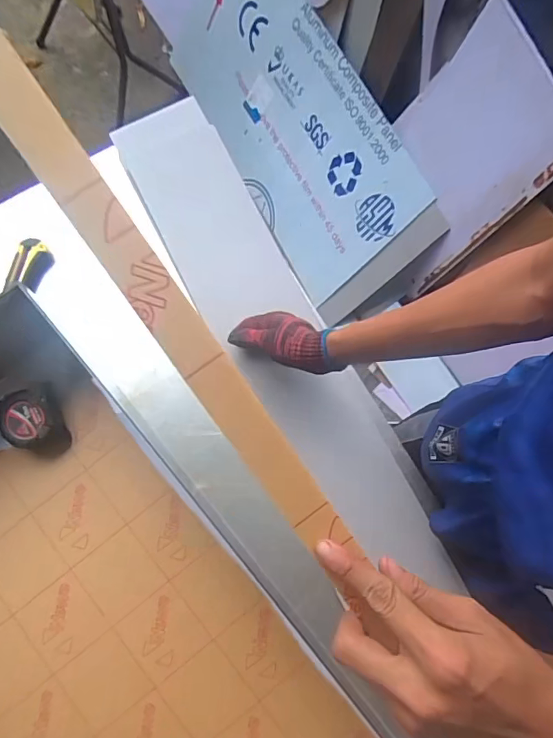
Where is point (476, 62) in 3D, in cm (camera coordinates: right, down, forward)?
(41.5, -61.3, 111.0)

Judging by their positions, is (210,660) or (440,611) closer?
(440,611)

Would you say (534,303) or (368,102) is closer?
(534,303)

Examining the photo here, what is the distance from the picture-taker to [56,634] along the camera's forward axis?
0.570m

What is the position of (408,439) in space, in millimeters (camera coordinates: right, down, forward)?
(194, 112, 684)

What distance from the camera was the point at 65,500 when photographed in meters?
0.628

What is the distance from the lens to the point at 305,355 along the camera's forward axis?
573 mm

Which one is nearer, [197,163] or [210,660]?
[210,660]

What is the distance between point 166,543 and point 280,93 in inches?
53.36

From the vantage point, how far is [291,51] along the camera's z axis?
144.6 cm

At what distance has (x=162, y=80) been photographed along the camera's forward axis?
5.420 ft

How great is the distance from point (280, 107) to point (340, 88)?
189 millimetres

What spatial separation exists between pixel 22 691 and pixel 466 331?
0.688 metres

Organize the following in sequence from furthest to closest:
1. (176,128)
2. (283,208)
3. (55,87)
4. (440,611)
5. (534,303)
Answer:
(55,87) → (283,208) → (176,128) → (534,303) → (440,611)

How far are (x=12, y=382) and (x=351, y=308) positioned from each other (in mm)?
1057

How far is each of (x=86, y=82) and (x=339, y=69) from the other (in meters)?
0.917

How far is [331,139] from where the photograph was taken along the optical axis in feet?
4.674

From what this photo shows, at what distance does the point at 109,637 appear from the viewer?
572 mm

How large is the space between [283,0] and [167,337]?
1501 millimetres

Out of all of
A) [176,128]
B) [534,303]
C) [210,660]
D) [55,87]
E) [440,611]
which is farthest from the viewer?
[55,87]

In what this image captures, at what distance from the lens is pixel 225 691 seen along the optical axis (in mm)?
545

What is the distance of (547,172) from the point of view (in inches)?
40.32

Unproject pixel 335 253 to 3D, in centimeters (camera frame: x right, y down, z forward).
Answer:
(17.4, -31.7, 147.3)
